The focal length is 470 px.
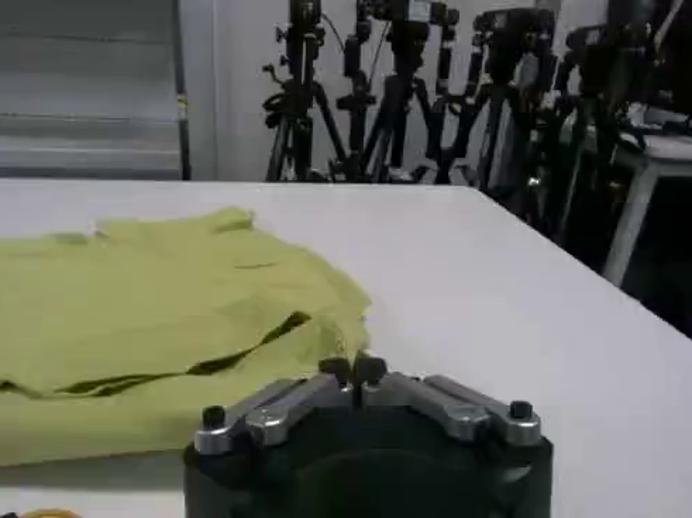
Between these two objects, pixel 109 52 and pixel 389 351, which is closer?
pixel 389 351

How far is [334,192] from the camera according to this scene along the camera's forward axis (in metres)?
0.630

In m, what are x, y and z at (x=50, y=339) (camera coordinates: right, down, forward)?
(-0.184, 0.050, 0.285)

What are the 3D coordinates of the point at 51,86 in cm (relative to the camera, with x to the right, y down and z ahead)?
(-80.9, -47.3, 127.0)

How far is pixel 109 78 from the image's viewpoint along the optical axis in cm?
128.4

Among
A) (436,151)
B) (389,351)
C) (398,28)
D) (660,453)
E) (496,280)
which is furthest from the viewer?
(436,151)

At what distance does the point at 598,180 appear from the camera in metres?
1.232

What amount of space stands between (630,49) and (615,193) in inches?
13.32

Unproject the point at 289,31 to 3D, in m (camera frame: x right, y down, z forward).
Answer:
(-0.129, -0.517, 1.067)

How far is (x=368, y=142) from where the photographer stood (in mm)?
1222

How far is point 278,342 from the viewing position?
27.6 cm

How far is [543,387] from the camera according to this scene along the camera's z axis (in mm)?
278

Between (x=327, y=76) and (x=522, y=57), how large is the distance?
60.6 cm

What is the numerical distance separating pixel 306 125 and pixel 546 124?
0.689m

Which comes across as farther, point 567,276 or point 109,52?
point 109,52

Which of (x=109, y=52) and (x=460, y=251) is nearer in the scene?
(x=460, y=251)

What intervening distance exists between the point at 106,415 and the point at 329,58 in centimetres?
148.4

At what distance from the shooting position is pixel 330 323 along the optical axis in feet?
0.941

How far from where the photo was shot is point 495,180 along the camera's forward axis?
4.250ft

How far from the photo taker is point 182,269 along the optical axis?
385mm

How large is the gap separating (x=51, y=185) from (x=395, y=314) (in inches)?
19.13

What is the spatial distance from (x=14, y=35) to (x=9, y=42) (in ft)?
0.080

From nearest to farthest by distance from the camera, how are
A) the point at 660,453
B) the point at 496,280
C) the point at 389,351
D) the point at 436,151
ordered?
the point at 660,453
the point at 389,351
the point at 496,280
the point at 436,151
